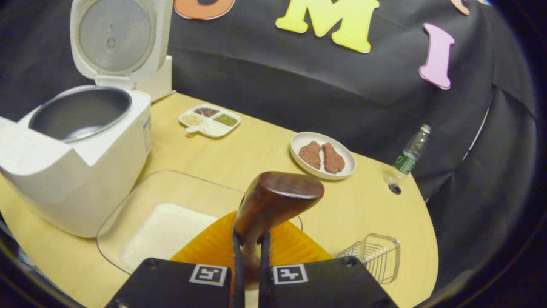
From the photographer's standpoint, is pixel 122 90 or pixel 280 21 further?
pixel 280 21

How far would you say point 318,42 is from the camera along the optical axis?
562 mm

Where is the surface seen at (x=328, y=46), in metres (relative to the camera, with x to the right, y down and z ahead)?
(0.206, -0.414, 0.564)

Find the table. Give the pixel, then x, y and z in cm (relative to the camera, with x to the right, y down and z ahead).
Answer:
(380, 211), at (26.5, 16.3, 40.7)

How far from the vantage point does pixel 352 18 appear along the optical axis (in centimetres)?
49.1

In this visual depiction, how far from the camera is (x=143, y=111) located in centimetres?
25.3

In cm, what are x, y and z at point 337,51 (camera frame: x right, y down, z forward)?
(23.8, -39.3, 56.9)

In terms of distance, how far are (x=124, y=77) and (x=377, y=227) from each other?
634 mm

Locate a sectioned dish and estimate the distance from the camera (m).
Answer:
[210, 120], 0.546 m

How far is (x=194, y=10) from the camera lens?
1.662ft

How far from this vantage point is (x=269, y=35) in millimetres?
570

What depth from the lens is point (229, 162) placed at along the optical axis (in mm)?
433

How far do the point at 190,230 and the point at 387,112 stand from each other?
743 millimetres

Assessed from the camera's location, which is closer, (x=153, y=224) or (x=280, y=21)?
(x=153, y=224)

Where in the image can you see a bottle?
(410,152)

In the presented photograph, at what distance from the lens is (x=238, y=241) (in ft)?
0.338

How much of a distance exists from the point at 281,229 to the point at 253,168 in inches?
12.72

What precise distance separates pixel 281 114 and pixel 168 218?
0.574 meters

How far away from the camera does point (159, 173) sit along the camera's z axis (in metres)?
0.340

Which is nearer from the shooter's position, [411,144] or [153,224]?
[153,224]
